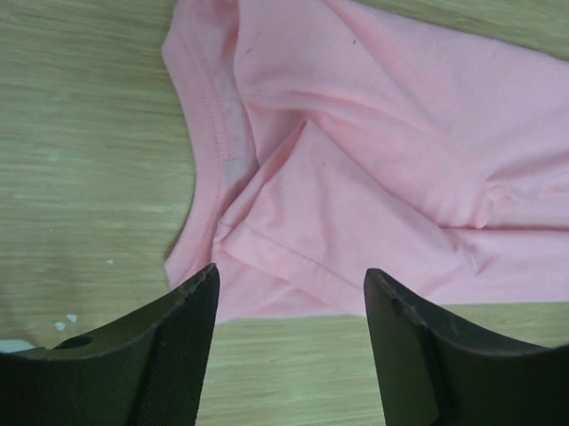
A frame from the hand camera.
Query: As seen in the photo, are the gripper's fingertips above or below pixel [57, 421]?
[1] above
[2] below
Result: 1
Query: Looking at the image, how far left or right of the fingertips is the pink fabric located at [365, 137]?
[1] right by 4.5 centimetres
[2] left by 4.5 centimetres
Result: 1
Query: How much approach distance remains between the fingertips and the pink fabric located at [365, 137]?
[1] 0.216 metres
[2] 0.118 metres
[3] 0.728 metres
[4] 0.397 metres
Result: 2
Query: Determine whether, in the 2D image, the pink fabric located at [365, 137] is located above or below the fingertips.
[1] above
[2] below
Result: 1
